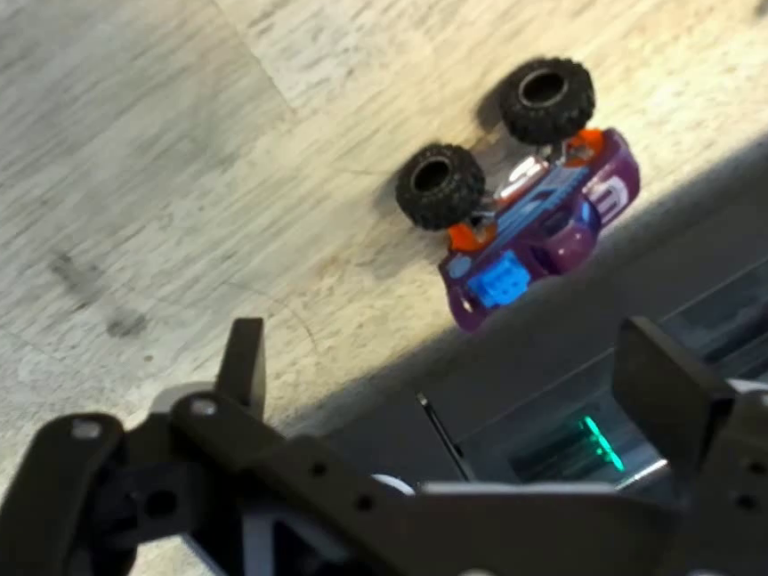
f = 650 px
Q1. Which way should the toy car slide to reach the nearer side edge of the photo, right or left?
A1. right

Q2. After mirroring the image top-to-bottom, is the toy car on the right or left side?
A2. right

